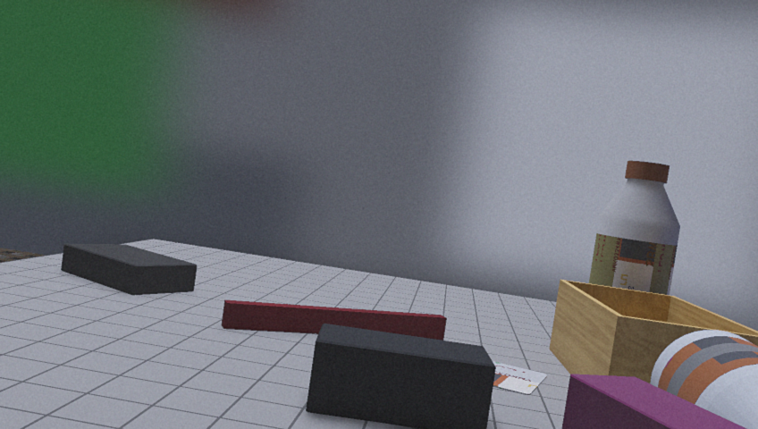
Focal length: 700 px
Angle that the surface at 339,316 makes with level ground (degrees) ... 90 deg
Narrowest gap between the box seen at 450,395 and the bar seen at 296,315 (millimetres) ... 107 millimeters
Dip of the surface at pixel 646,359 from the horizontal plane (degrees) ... 90 deg
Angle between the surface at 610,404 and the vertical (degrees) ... 0 deg
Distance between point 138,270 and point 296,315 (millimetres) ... 122 millimeters
